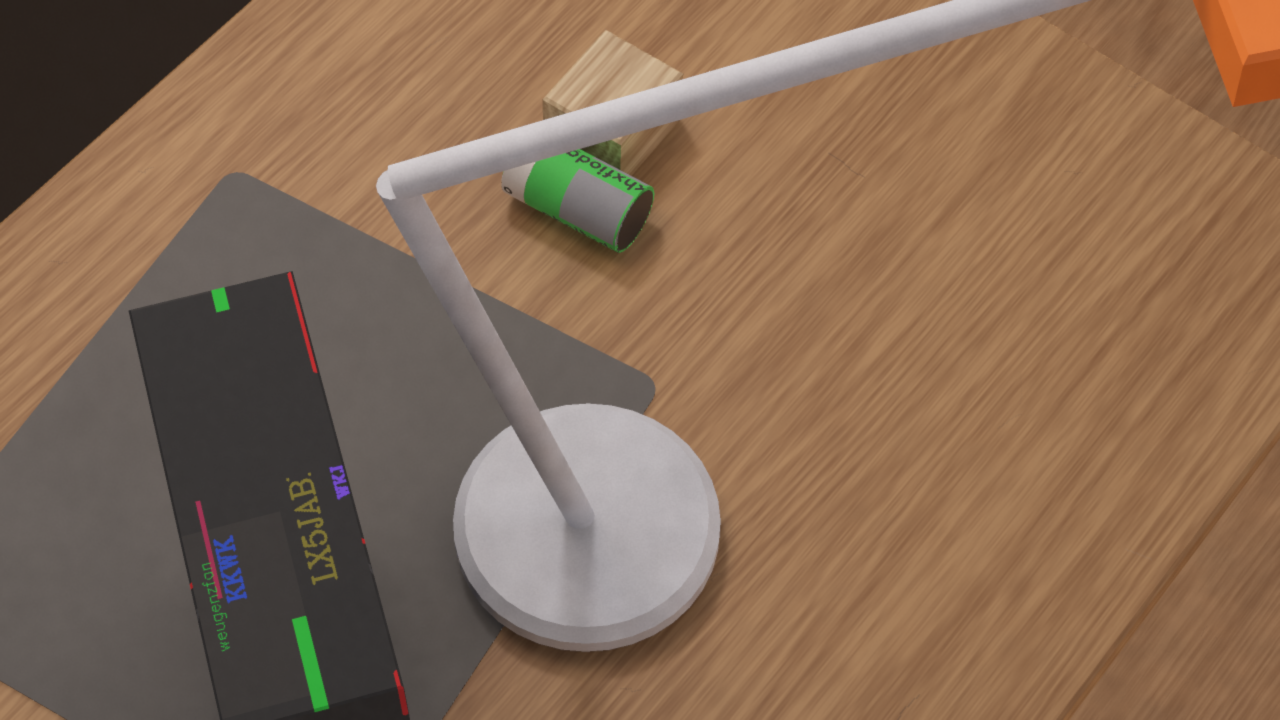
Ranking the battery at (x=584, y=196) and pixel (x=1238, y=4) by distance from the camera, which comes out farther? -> battery at (x=584, y=196)
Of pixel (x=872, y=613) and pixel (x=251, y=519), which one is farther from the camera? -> pixel (x=872, y=613)
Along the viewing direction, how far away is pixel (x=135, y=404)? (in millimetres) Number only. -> 1017
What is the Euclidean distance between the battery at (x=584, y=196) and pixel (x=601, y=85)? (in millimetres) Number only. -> 57
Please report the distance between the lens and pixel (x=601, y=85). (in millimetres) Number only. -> 1062
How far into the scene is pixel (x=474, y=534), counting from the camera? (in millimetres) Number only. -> 968
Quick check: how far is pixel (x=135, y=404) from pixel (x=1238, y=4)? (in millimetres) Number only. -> 521
